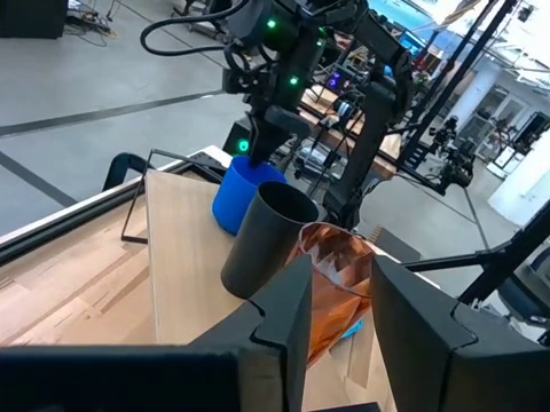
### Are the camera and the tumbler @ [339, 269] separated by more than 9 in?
Yes.

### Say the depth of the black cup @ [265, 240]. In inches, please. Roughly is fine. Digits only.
16

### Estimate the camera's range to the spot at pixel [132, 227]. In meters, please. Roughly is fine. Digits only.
0.69

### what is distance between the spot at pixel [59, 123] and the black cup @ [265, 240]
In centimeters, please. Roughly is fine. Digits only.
258

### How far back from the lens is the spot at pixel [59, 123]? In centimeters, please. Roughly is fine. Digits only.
252

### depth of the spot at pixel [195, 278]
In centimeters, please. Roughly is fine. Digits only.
44

